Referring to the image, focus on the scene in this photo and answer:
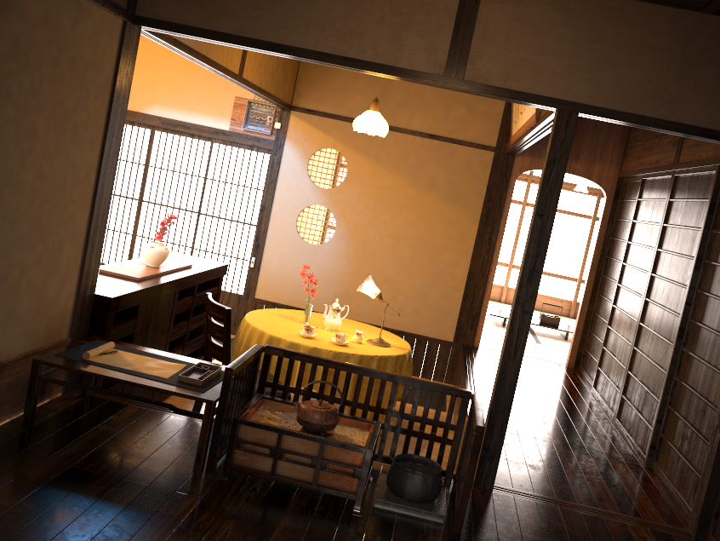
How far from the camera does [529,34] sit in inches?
147

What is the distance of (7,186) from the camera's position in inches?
127

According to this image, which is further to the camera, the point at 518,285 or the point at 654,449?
the point at 654,449

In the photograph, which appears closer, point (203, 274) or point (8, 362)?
point (8, 362)

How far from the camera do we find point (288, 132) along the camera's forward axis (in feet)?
25.7

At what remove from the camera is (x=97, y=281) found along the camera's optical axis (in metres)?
4.59

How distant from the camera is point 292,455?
342cm

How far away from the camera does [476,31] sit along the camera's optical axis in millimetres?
3763

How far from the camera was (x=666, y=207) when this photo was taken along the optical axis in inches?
220

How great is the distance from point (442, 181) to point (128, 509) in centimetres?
533

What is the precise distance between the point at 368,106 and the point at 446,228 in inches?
58.8

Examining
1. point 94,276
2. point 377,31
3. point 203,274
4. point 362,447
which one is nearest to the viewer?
point 362,447

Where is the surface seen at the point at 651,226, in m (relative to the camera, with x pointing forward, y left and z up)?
(5.99, -2.34, 0.36)

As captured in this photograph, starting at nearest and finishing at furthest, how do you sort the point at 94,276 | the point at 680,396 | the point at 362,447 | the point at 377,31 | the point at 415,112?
the point at 362,447, the point at 377,31, the point at 94,276, the point at 680,396, the point at 415,112

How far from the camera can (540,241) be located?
12.5ft

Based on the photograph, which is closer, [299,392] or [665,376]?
[299,392]

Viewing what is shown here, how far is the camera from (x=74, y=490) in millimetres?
3095

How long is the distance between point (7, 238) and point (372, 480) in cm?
204

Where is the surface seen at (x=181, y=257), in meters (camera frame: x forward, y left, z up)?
(6.21, 1.45, 0.11)

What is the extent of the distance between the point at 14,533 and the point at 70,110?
189 cm

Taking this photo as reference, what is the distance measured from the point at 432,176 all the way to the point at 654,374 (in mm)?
3308

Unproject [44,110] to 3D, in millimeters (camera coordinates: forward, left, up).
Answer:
(3364, 1392, 708)

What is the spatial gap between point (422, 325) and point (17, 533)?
5.49 meters
